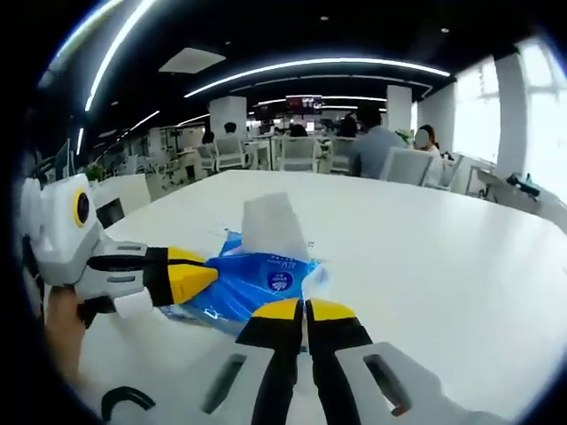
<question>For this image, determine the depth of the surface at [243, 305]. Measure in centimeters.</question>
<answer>13</answer>
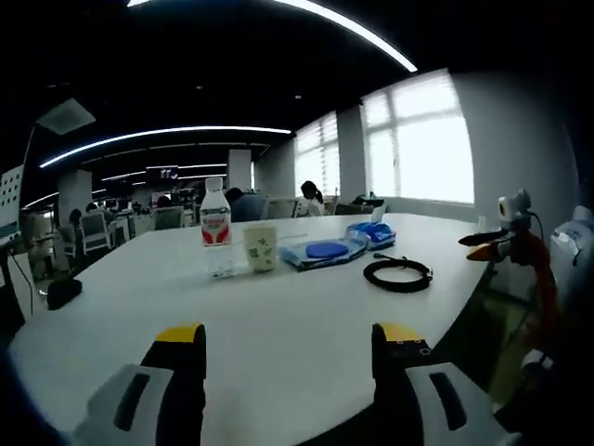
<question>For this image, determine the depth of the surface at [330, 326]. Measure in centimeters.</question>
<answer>20</answer>
